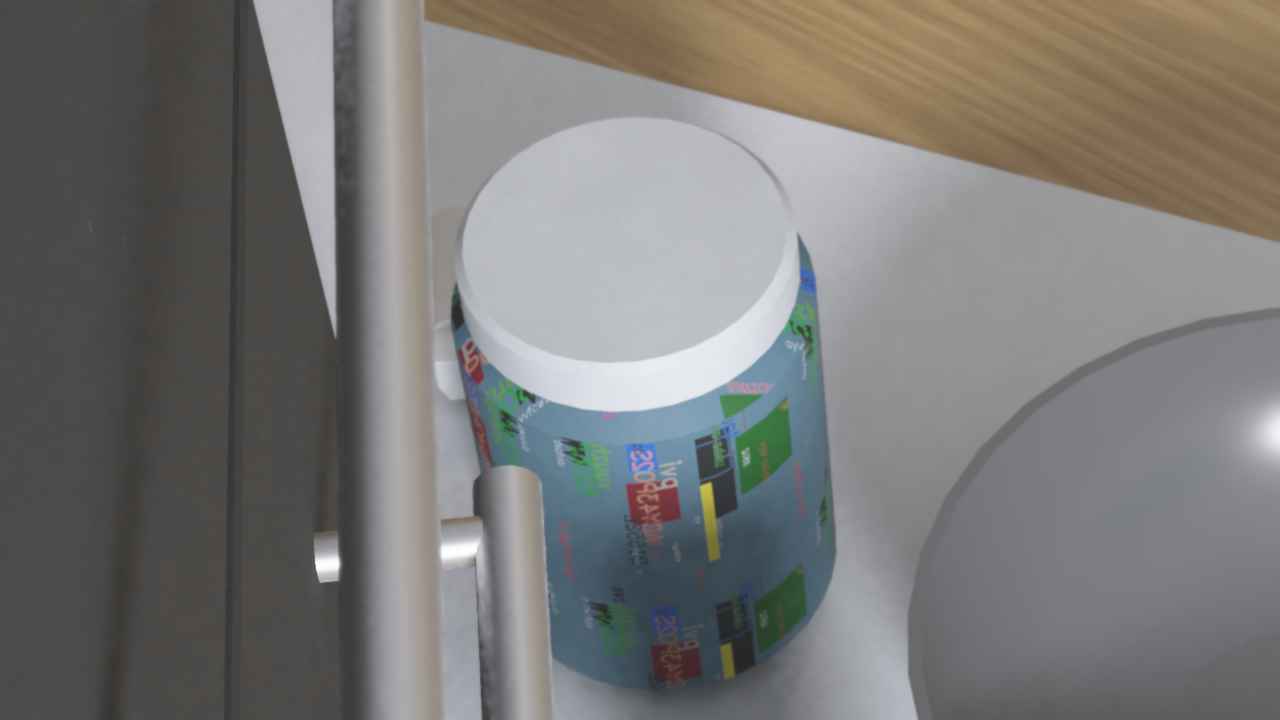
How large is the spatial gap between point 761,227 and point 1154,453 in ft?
0.390

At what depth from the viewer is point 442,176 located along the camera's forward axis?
2.959ft

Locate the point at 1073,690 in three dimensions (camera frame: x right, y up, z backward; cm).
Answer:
(9.4, -7.2, -77.5)

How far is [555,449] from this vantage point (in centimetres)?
72.9

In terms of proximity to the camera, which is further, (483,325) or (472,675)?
(472,675)

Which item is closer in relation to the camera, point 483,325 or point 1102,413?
point 483,325

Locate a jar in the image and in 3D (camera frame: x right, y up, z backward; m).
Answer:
(653, 394), at (0.003, -0.007, -0.715)

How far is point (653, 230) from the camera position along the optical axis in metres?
0.731

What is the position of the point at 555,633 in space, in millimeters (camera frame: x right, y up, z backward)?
(-19, -60, -788)

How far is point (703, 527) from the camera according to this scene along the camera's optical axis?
29.39 inches

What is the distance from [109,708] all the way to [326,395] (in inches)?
8.71

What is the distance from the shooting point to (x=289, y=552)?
0.523 metres

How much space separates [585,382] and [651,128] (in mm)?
66

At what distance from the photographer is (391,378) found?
15.14 inches

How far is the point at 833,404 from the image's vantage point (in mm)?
844

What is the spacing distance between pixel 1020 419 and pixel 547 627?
0.249 metres

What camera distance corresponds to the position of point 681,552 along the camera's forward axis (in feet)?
2.465

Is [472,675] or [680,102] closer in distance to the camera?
[472,675]
